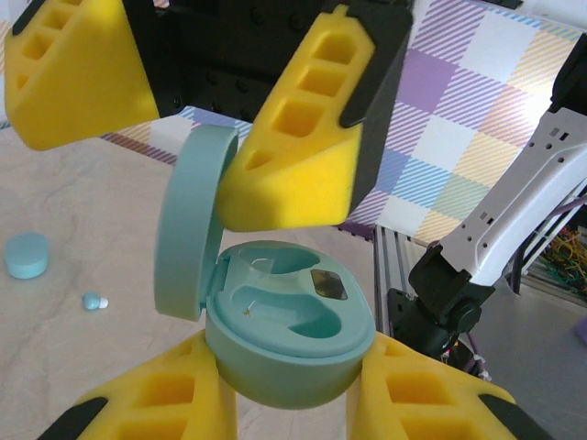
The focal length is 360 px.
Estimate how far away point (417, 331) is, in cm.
47.0
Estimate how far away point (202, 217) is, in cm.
6.5
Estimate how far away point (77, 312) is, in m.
0.388
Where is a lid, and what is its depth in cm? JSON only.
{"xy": [191, 225], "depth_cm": 6.4}
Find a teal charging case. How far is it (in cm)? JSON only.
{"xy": [288, 338], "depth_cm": 6.8}
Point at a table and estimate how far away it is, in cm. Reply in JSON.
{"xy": [92, 367], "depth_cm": 34.5}
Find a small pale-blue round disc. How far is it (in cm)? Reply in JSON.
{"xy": [27, 254], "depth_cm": 39.9}
